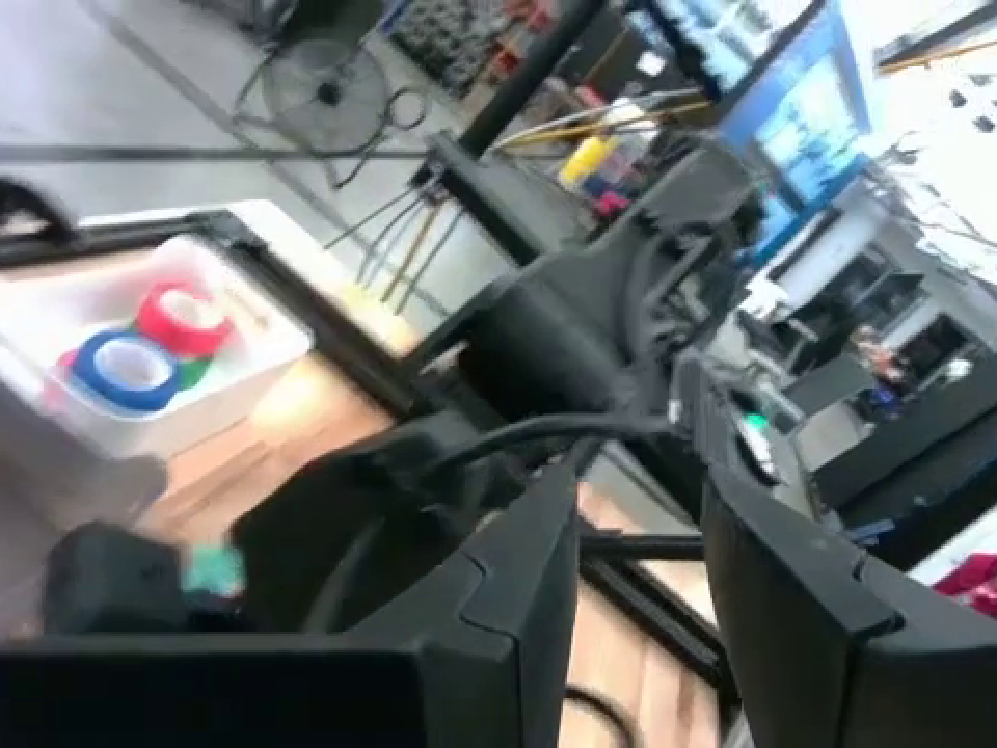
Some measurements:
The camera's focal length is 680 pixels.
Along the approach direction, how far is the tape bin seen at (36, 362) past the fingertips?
about 26.2 cm
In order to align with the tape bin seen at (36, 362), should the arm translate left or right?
left
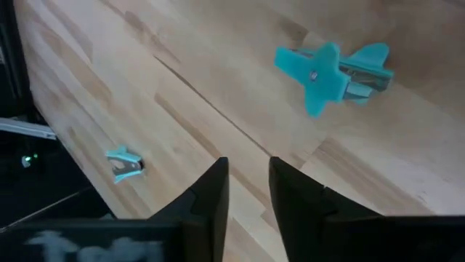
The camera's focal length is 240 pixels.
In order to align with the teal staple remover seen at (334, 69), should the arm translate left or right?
right
